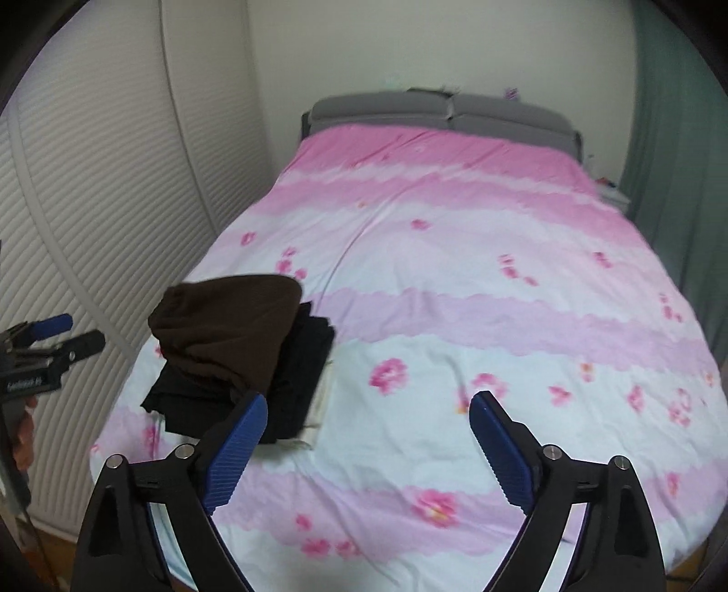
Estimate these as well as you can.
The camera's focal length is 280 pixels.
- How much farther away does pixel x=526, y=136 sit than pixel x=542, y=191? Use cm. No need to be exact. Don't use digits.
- Thirty-six centimetres
